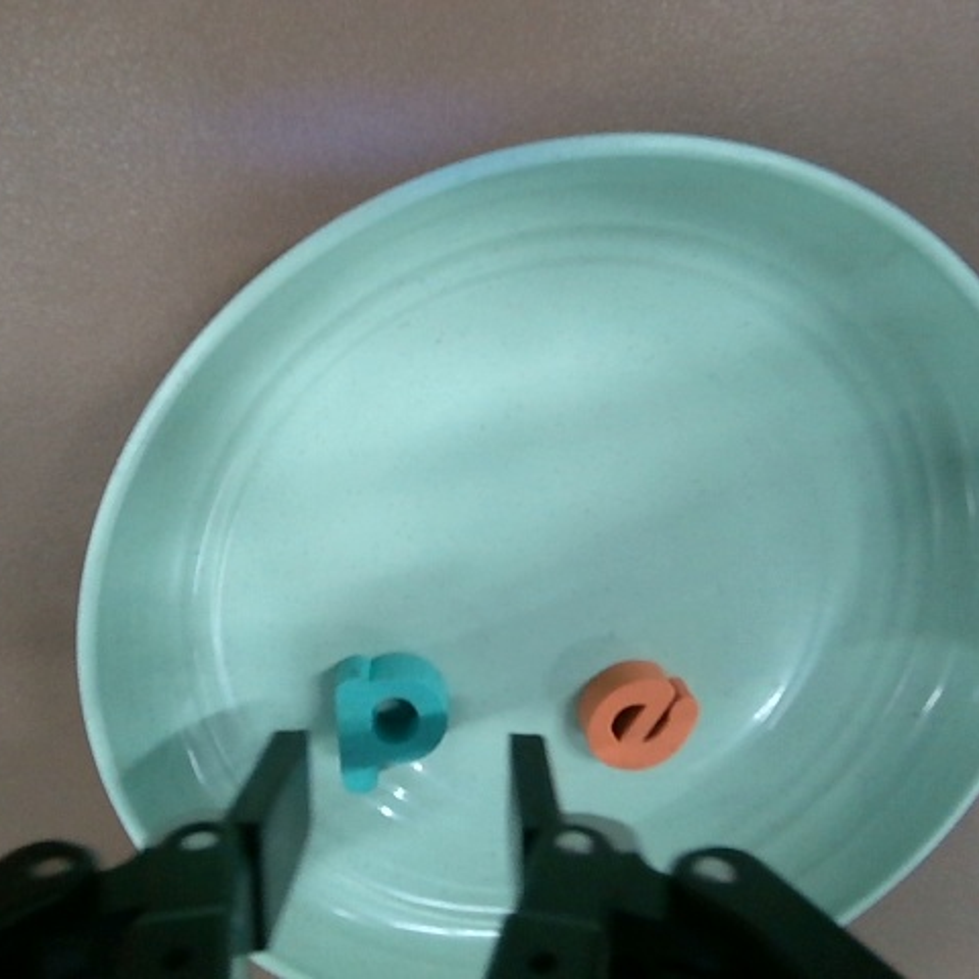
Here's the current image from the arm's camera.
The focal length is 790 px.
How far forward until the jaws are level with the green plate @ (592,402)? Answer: That'd be 0.5 centimetres.
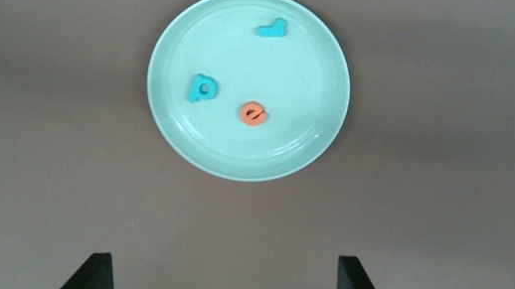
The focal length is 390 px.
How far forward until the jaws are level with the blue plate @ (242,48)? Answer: That'd be 23.0 centimetres.
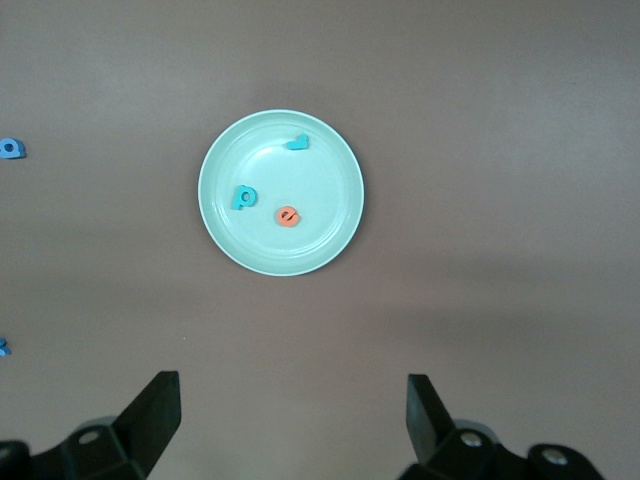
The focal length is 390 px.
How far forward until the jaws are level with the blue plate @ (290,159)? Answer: That'd be 32.5 centimetres.
